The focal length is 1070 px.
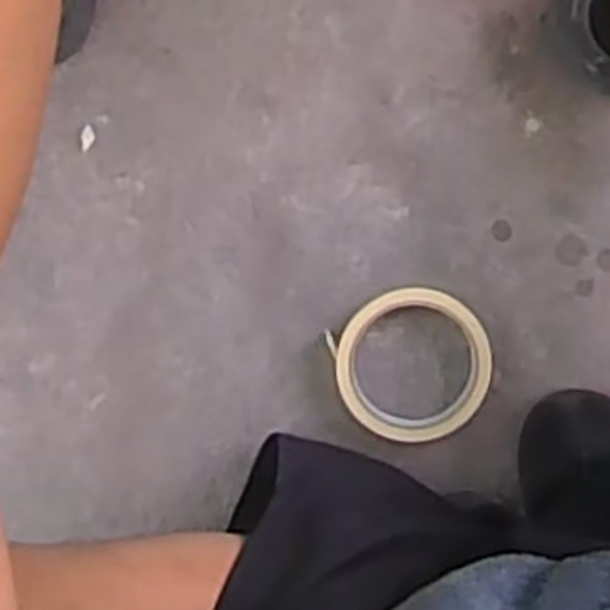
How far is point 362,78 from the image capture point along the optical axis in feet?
2.23

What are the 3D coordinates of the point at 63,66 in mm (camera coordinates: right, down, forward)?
(-152, -151, 691)

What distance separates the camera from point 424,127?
0.68 m

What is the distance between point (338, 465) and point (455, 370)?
10.9 centimetres

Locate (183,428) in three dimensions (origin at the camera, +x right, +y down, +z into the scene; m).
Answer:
(-0.078, 0.080, 0.707)

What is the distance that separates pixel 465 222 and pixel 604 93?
122mm

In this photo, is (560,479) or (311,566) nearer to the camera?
(311,566)

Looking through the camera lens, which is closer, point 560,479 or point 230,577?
point 230,577

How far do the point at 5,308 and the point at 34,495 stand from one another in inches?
4.81

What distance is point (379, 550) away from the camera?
56.2 cm

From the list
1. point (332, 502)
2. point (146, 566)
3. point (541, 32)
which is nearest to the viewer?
point (146, 566)

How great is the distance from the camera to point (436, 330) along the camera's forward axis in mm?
688

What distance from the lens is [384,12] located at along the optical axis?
676mm

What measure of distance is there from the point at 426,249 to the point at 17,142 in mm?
481

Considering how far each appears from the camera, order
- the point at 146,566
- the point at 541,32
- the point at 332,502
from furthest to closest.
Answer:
the point at 541,32
the point at 332,502
the point at 146,566

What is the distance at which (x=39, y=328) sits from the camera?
704mm

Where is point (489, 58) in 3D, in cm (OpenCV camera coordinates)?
(11.8, -15.8, 67.7)

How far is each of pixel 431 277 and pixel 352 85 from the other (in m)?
0.13

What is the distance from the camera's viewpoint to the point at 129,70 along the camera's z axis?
2.260 feet

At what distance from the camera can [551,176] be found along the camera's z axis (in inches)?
26.75

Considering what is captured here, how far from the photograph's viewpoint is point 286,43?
2.245ft

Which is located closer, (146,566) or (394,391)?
(146,566)

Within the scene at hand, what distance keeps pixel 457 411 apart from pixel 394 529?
0.437 ft
